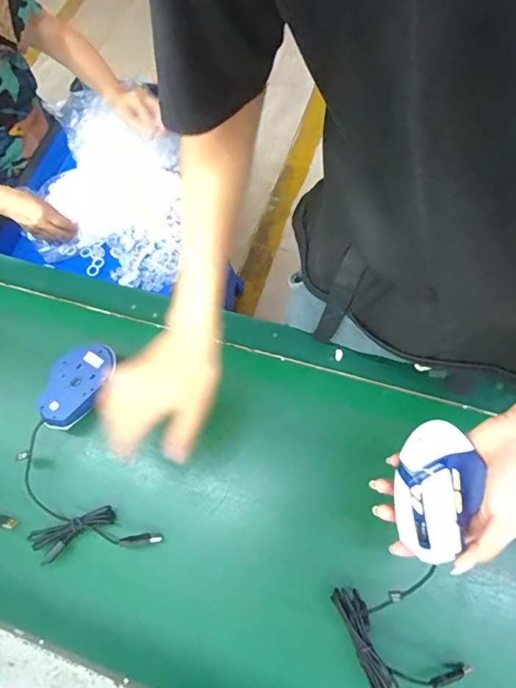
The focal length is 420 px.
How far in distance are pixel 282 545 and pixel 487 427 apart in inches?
10.68

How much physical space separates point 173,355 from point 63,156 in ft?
2.644

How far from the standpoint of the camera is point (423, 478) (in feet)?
1.219

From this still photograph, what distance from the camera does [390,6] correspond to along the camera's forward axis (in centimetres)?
18.7

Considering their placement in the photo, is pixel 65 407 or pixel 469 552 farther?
pixel 65 407

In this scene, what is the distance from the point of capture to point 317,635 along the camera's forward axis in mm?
449

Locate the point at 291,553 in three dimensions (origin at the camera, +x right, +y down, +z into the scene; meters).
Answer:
(0.039, 0.248, 0.497)

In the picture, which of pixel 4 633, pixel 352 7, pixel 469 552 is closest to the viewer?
pixel 352 7

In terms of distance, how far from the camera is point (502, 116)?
0.196 metres

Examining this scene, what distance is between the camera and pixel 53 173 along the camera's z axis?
0.983 m

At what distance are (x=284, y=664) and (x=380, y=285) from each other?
0.401 meters

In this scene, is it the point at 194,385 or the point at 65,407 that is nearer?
the point at 194,385

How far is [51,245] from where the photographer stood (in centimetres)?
91.6

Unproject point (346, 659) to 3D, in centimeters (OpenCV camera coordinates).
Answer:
(9.2, 32.7, 43.6)

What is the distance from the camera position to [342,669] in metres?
0.431

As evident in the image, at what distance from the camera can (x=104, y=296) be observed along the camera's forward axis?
656 millimetres

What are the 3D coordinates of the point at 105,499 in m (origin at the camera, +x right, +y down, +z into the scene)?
(-0.189, 0.192, 0.521)

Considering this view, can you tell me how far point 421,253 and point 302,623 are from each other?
1.331 feet

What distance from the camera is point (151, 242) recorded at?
0.907 metres

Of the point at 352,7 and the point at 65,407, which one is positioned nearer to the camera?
the point at 352,7

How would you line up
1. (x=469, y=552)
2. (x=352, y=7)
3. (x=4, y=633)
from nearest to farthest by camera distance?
(x=352, y=7) → (x=469, y=552) → (x=4, y=633)

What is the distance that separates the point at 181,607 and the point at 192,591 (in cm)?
1.9

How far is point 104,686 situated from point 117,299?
482 mm
